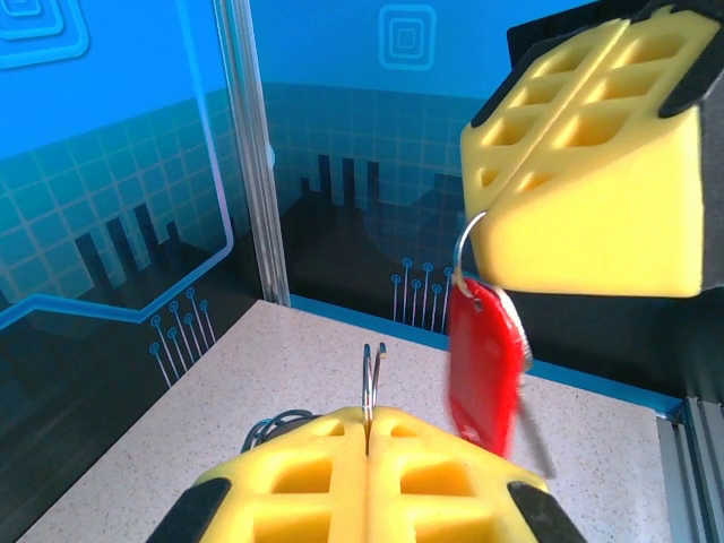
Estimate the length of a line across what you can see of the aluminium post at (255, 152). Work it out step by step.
Real size ≈ 5.4 cm
Endpoints: (239, 155), (271, 150)
Size in the image = √((271 − 239)² + (155 − 150)²) = 32 px
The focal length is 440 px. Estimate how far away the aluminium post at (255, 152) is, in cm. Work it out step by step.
Distance = focal length × real size / size in the image = 440 × 5.4 / 32 = 74.2 cm
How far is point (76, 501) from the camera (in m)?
0.55
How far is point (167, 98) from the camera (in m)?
0.58
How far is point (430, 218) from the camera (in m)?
0.69
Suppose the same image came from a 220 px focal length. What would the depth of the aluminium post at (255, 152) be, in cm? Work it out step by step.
Distance = focal length × real size / size in the image = 220 × 5.4 / 32 = 37.1 cm
